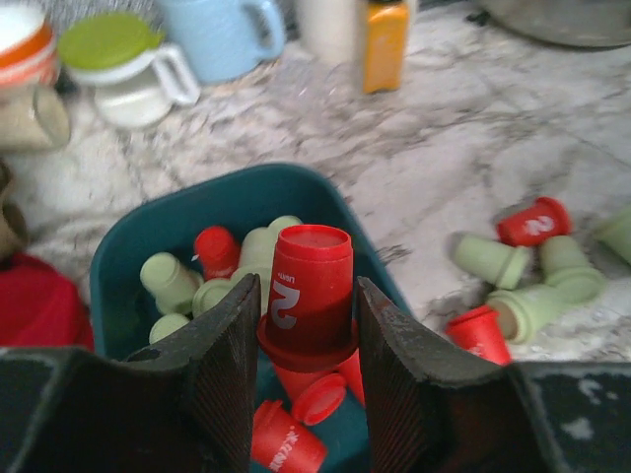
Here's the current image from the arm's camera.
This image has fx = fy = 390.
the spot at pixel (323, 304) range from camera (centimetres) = 12.5
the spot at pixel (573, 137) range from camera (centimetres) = 35.9
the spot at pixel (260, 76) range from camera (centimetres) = 42.6
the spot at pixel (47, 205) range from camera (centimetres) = 34.6
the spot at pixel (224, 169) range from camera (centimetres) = 35.8
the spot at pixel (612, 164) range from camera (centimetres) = 33.9
